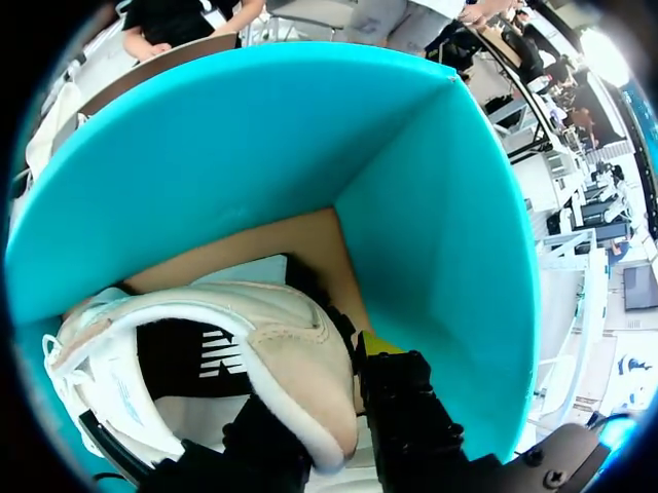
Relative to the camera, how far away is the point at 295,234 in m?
0.157

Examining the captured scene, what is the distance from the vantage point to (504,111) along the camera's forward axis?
114.8cm

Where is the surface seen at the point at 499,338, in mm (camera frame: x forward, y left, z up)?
(57, -54, -30)

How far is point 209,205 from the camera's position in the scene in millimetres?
79

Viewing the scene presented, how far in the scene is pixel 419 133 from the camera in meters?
0.062

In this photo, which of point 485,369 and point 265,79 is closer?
point 265,79

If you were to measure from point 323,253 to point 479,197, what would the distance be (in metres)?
0.124

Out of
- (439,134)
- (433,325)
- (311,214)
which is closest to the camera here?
(439,134)

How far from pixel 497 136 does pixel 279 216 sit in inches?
5.17

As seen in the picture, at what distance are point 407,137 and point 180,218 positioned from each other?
0.330 feet

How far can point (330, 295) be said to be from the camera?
16.3 centimetres

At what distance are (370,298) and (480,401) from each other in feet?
0.341

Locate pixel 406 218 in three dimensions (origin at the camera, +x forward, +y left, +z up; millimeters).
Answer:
(89, -27, 15)

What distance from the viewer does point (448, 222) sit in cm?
6.7

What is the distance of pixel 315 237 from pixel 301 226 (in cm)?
1.3

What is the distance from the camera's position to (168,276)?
12.4 centimetres

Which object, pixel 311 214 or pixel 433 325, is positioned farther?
pixel 311 214

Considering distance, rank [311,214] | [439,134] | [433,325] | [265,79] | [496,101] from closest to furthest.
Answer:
[265,79]
[439,134]
[433,325]
[311,214]
[496,101]

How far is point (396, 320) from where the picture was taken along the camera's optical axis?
129mm

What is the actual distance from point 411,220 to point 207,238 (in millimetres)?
125

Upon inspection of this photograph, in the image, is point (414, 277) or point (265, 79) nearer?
point (265, 79)

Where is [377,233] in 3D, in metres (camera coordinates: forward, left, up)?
(0.117, -0.018, 0.010)

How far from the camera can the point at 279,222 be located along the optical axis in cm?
15.4
